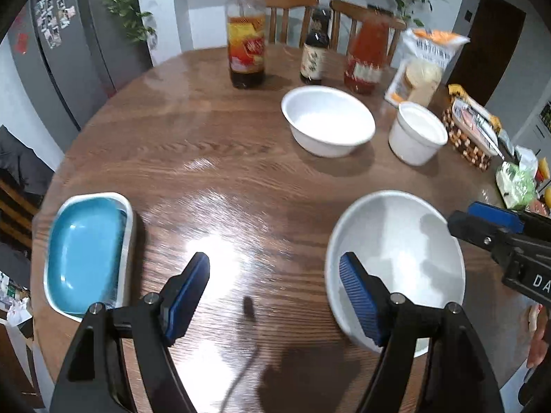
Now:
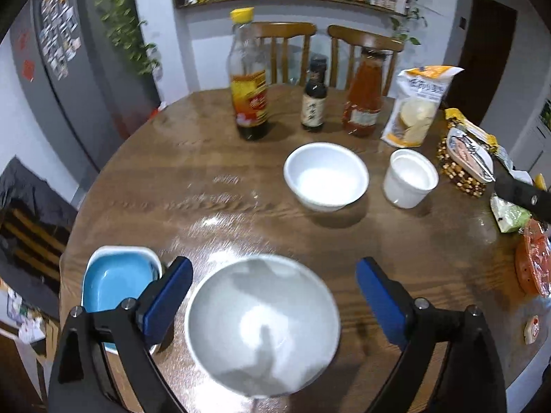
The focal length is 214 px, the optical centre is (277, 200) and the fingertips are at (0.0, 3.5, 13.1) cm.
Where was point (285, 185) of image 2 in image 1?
[281, 128]
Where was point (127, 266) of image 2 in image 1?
[96, 215]
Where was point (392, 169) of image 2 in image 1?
[400, 120]
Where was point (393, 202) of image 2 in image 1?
[400, 157]
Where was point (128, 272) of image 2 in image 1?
[97, 222]
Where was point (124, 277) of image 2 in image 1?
[93, 228]
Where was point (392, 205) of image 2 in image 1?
[399, 160]
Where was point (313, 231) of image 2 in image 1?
[312, 178]
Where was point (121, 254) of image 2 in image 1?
[91, 201]
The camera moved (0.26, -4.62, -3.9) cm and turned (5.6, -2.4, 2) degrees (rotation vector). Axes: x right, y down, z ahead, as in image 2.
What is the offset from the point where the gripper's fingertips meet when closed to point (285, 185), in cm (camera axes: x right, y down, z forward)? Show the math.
Match in image 1: (281, 128)
Lens distortion: small
With the camera's turn undone = (281, 128) rotated by (-5.6, 2.4, -2) degrees = (288, 150)
Shift in y = 150 - 185 = -35 px
Pixels from centre = 150 - 200 = -50 px
Depth = (focal length × move down - pixels from centre × move ahead) / shift = (214 × (-4.62) - (-50) × (-3.9)) / (-35) = (-988.68 - 195) / (-35) = -1183.68 / (-35) = 33.8 cm
Right of the camera = (x - centre x) × depth / focal length = (285 - 277) × 33.8 / 214 = 1.3 cm
Down from the camera = (y - centre y) × depth / focal length = (185 - 200) × 33.8 / 214 = -2.4 cm
Offset = (right, down, depth) - fingertips = (1.3, -2.4, 33.8) - (0.0, 3.5, 13.1) = (1.3, -5.9, 20.7) cm
Between the fingers? no
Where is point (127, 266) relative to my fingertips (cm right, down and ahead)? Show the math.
Match in image 1: (96, 215)
Lens distortion: too large to triangulate
Estimated depth ≈ 22.7 cm
Right of the camera ≈ -20.4 cm
Down from the camera ≈ 9.0 cm
Offset = (right, down, depth) - fingertips = (-20.4, 9.0, 22.7) - (0.0, 3.5, 13.1) = (-20.4, 5.5, 9.6) cm
Between the fingers? no
